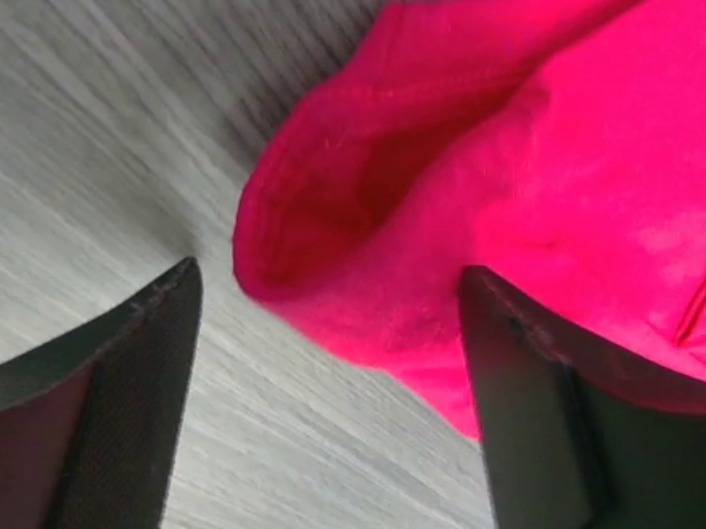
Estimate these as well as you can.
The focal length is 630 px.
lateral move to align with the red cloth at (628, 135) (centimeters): 7.1 to the right
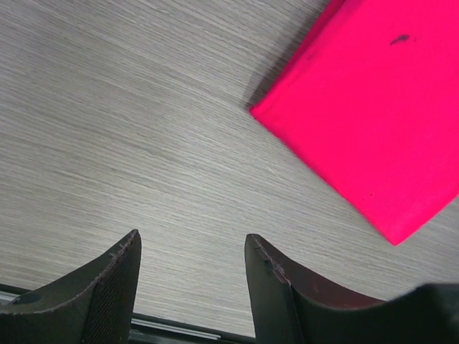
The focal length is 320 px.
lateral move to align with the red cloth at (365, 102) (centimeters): 14.8 to the right
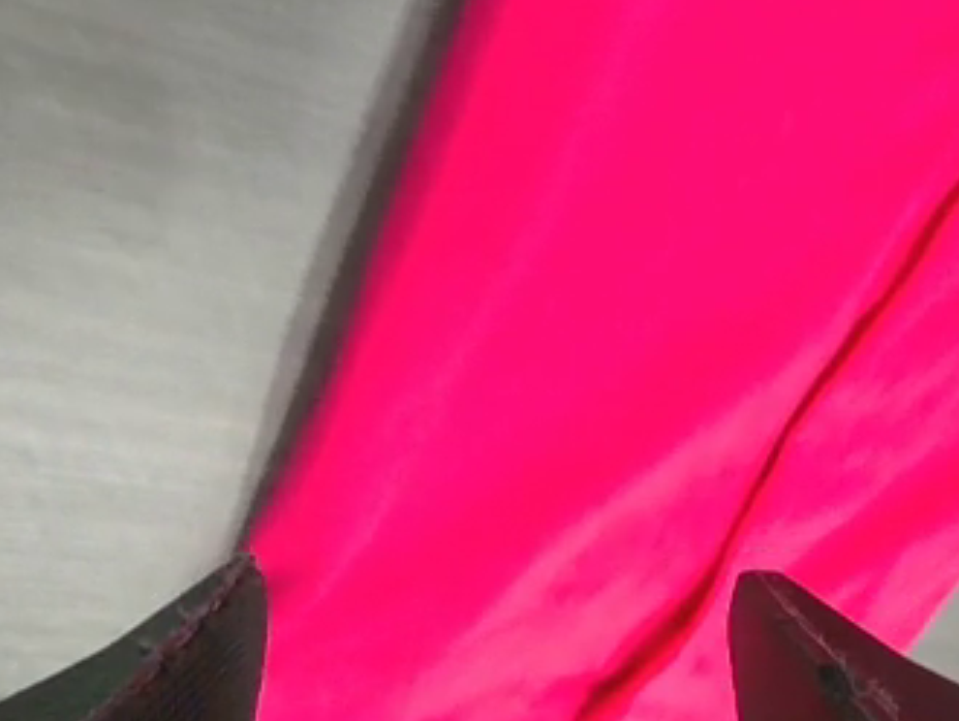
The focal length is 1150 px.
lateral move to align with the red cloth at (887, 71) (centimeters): 7.4 to the right
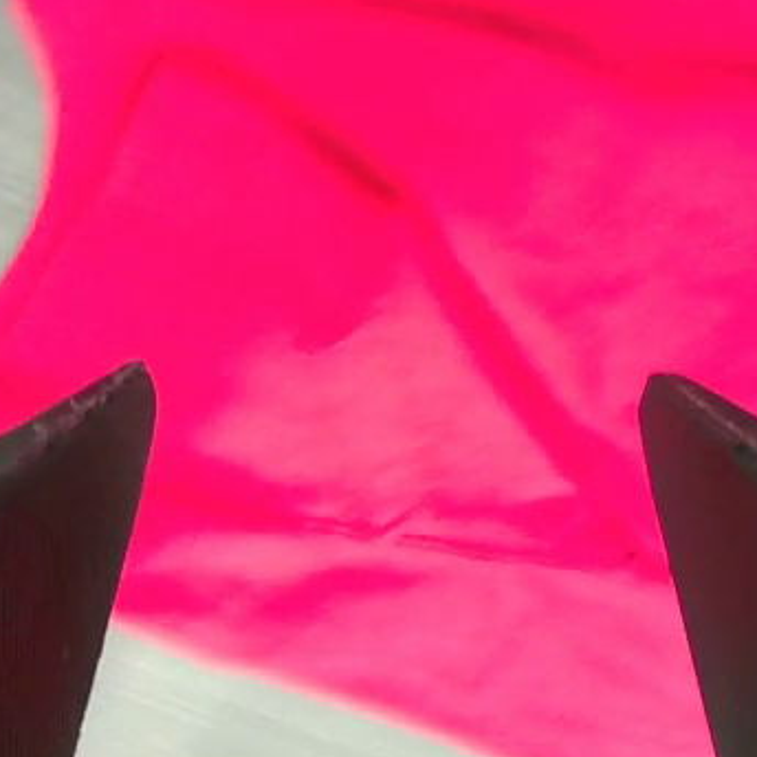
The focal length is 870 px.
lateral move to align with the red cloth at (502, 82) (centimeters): 2.6 to the right
